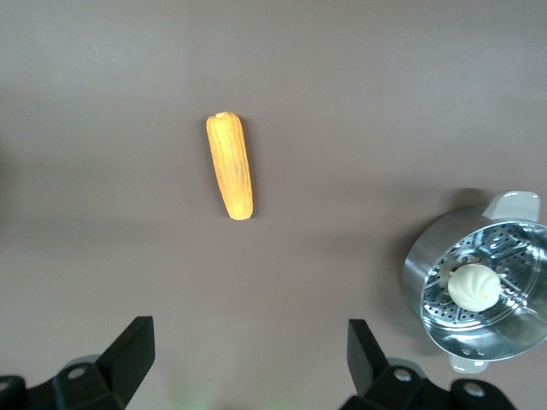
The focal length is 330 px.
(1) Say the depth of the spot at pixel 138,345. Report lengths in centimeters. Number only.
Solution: 13.4
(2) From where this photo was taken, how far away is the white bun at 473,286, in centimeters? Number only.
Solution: 51.9
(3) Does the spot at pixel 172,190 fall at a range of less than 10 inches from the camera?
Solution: No
